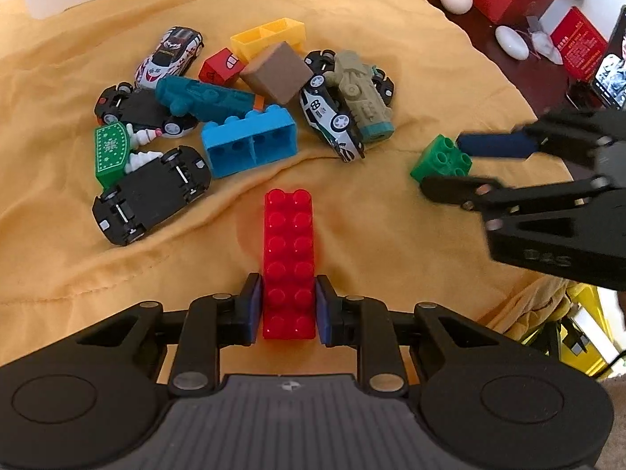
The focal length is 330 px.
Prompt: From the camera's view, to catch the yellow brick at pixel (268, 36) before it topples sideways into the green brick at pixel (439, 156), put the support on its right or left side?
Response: right

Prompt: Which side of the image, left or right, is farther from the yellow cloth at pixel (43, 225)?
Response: right

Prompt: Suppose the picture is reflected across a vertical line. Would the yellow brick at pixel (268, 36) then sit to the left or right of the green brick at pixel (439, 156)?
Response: right

